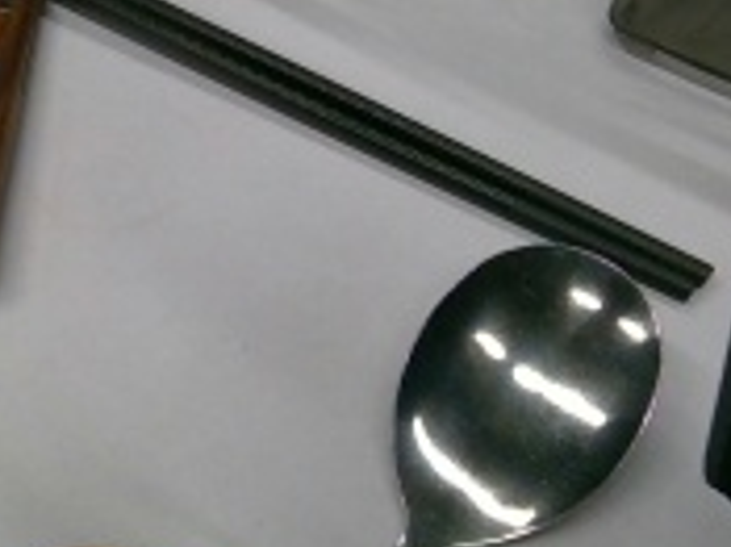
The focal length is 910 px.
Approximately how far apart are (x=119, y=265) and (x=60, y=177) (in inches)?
1.19

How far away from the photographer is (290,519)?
14.6cm

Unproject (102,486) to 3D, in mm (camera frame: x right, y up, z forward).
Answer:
(-44, -36, 147)

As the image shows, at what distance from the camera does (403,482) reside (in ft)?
0.49

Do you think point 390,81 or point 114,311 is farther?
point 390,81

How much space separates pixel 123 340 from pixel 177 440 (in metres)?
0.02

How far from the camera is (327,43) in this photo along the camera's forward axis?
221 millimetres

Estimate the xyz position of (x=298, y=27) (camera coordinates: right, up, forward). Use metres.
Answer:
(-0.017, 0.061, 0.225)

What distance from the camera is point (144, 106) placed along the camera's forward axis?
0.674ft

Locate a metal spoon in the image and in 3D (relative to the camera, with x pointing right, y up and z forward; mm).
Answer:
(524, 394), at (23, -19, 150)

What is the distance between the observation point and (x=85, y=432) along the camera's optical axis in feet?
0.50

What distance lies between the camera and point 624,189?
0.19 meters

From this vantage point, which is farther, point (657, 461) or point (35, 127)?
point (35, 127)

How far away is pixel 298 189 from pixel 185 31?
0.179ft

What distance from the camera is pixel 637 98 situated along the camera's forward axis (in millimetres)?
210

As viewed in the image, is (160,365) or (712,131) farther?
(712,131)

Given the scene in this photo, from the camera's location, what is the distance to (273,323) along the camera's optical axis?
0.17 meters

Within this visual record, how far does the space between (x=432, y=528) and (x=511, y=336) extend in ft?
0.11
